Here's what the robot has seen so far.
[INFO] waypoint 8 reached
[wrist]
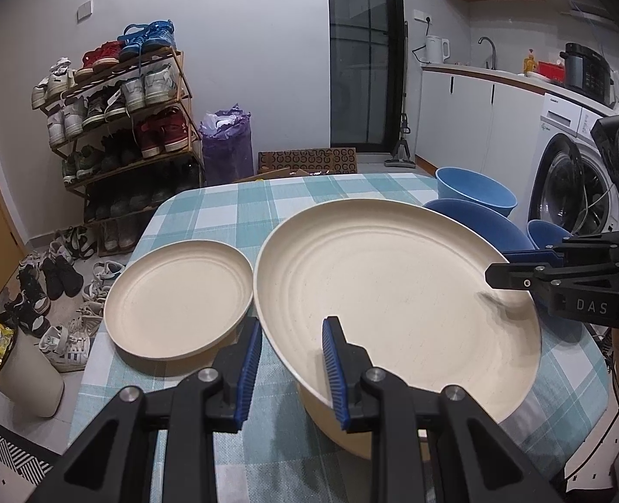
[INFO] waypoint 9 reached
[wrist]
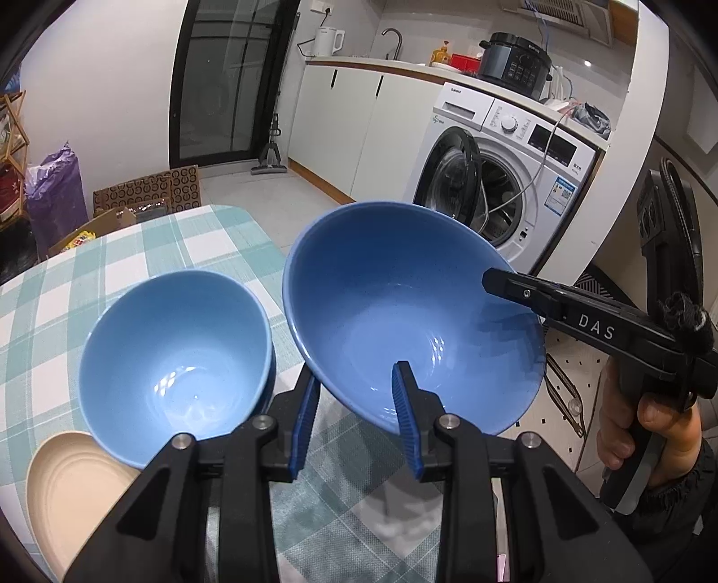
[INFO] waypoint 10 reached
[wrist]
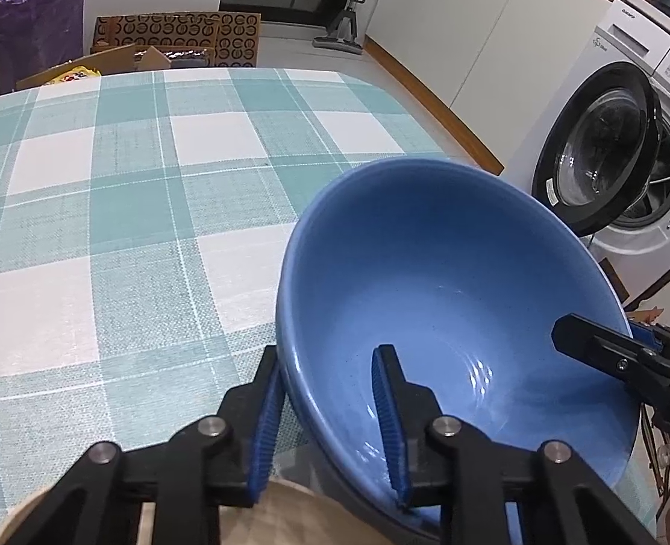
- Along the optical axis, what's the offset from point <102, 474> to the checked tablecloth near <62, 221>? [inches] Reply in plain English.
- The depth of the checked tablecloth near <62, 221> exceeds that of point <102, 474> by 5.8 inches.
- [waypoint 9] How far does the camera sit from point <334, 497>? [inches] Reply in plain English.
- The range from the camera to point <334, 497> is 7.7 inches.
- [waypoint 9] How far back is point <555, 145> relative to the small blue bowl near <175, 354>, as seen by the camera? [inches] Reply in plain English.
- Taking the small blue bowl near <175, 354> as the reference, point <555, 145> is farther away by 13.7 inches.
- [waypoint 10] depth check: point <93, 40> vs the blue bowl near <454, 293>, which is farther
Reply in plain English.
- Of point <93, 40> and the blue bowl near <454, 293>, the camera is farther from point <93, 40>.
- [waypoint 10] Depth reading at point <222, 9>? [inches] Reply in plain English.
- Point <222, 9> appears at a camera distance of 53.1 inches.
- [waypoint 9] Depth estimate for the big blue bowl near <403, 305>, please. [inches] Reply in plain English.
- From the lens, the big blue bowl near <403, 305> is about 8.2 inches away.
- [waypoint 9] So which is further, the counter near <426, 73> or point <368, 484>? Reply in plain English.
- In terms of distance to the camera, between the counter near <426, 73> and point <368, 484> the larger belongs to the counter near <426, 73>.
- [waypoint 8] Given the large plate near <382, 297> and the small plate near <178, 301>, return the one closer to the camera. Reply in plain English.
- Weighing the large plate near <382, 297> against the small plate near <178, 301> for camera distance, the nearer is the large plate.
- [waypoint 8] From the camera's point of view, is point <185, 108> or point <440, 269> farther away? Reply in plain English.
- From the camera's viewpoint, the farther of point <440, 269> and point <185, 108> is point <185, 108>.
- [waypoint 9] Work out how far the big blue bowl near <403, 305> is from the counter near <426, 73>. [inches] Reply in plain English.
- A string stretched from the big blue bowl near <403, 305> to the counter near <426, 73> would measure 46.0 inches.
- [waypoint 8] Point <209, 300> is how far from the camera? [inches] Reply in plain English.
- Seen from the camera, point <209, 300> lies at a depth of 11.7 inches.
